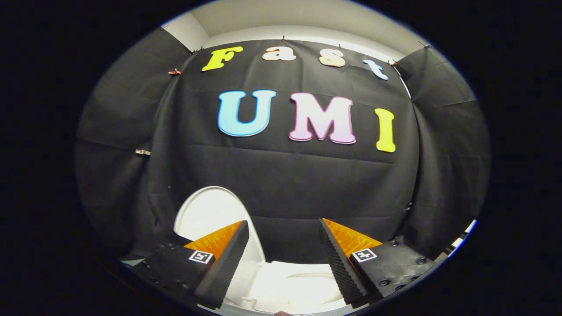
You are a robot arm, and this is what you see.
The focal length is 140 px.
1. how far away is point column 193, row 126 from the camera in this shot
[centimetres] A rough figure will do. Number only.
71
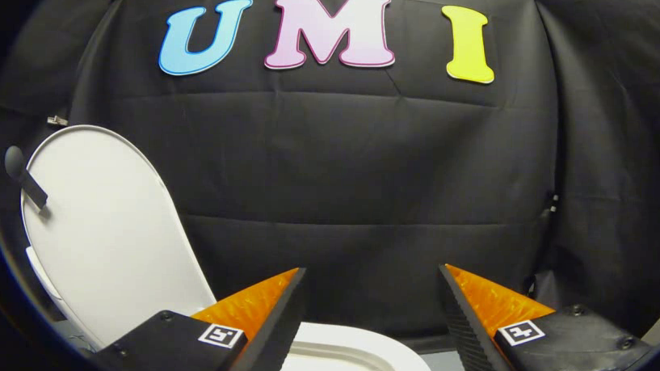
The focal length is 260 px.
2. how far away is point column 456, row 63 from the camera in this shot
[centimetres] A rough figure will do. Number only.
64
